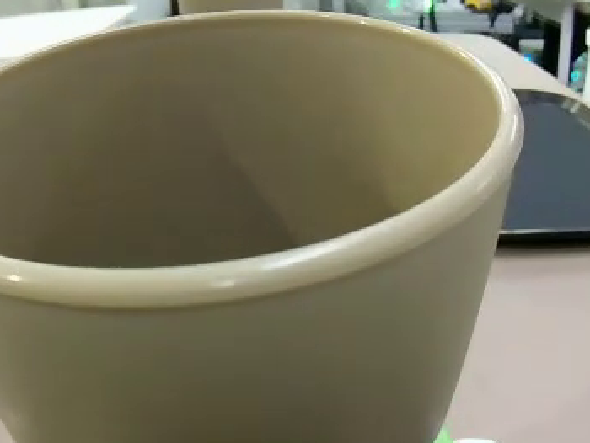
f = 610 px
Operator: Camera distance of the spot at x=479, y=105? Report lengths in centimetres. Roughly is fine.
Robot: 9 cm
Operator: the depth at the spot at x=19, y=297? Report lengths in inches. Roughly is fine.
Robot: 2 in
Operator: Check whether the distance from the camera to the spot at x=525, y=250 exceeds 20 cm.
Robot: yep
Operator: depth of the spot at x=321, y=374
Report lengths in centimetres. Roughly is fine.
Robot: 6 cm
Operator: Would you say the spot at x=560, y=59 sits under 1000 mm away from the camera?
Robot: nope
